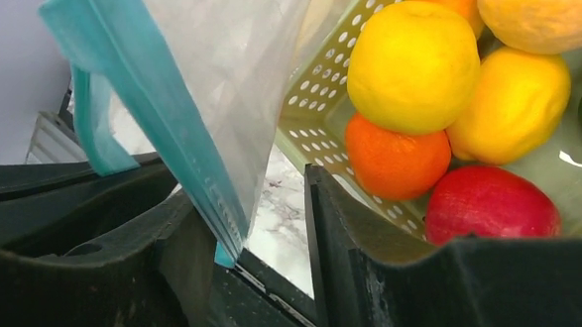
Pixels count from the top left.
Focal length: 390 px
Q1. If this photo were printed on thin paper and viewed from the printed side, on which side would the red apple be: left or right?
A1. right

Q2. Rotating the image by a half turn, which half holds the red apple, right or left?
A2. left

